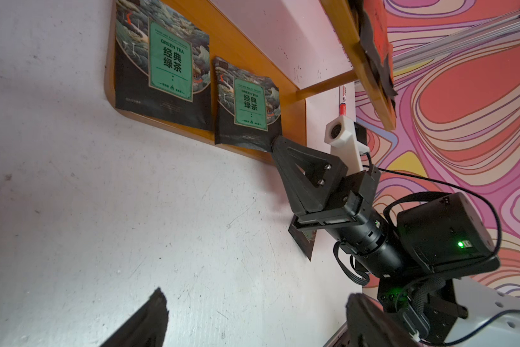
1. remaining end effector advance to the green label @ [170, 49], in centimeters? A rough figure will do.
14 centimeters more.
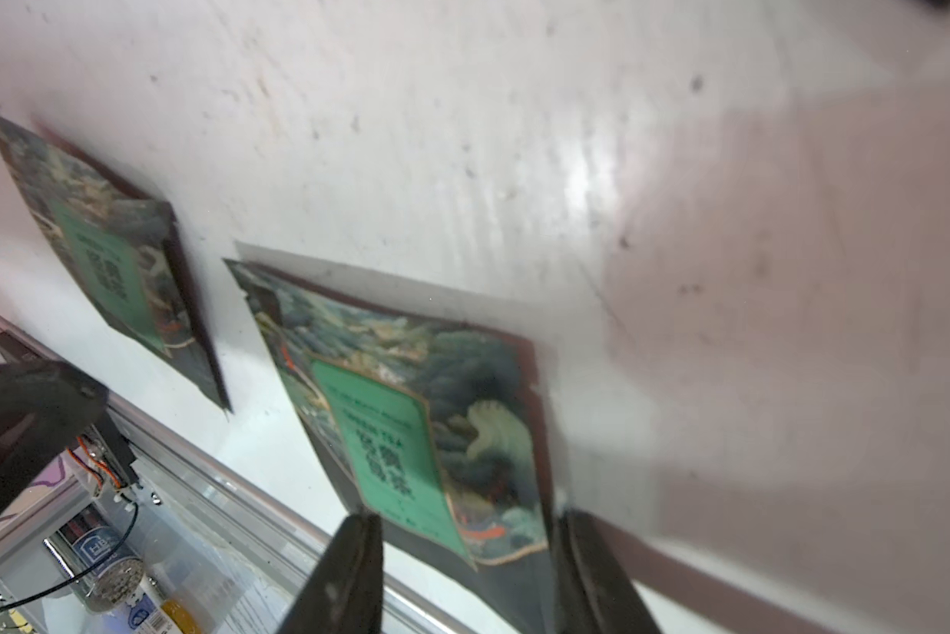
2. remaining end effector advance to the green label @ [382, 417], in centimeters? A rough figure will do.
2 centimeters more.
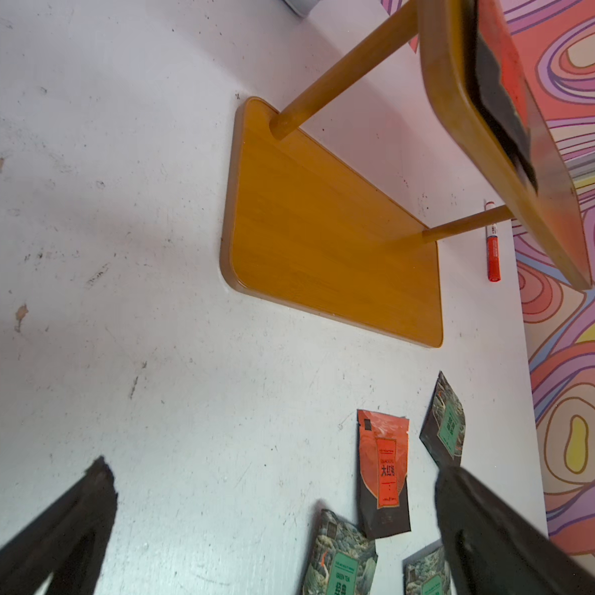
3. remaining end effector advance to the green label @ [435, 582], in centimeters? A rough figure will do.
10 centimeters more.
